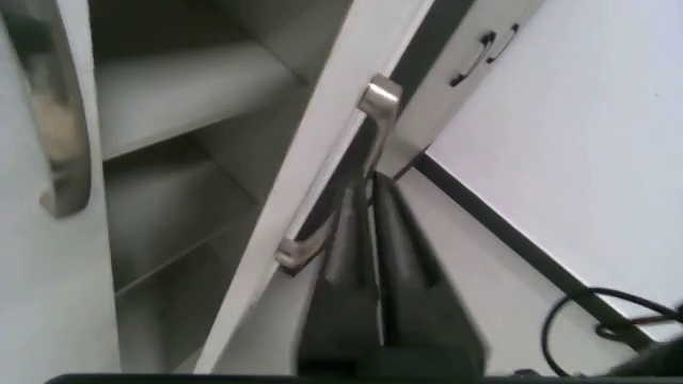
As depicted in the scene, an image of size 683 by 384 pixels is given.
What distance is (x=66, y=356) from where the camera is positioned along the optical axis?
0.279 m

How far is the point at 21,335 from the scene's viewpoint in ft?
0.729

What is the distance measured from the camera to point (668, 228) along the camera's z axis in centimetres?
83.0

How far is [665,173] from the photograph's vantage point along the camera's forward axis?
783 millimetres
